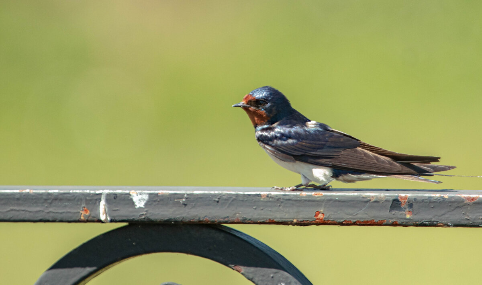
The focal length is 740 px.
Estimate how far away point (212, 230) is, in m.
0.339
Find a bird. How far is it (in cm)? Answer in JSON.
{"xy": [325, 147], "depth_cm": 47.9}
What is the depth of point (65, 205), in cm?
33.3
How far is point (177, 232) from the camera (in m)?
0.340
